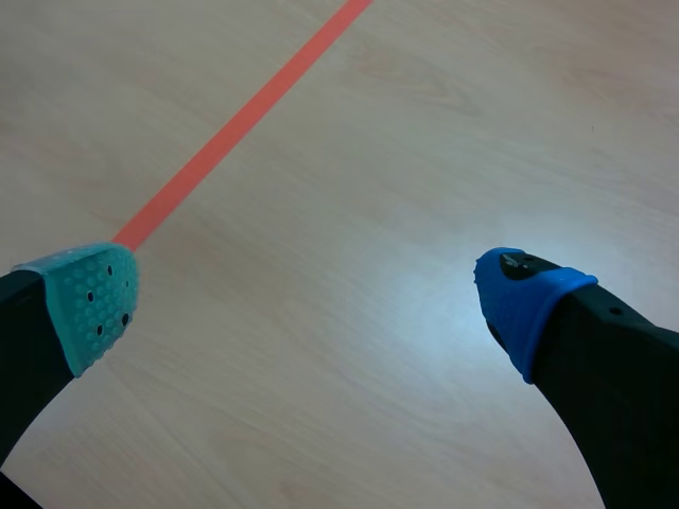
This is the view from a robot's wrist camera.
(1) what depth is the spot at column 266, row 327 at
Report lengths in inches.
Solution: 11.2 inches
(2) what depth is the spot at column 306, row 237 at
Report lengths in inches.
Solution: 12.4 inches
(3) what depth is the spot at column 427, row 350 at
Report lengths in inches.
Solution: 11.3 inches
